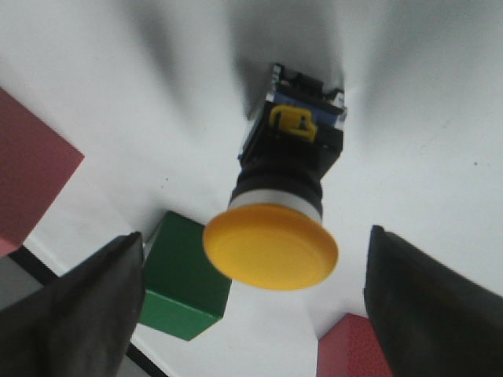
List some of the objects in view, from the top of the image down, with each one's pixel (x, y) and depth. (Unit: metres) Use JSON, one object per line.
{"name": "red block", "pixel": [36, 162], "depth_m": 0.184}
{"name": "green block", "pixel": [185, 295], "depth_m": 0.203}
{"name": "red block", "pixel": [351, 349], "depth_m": 0.260}

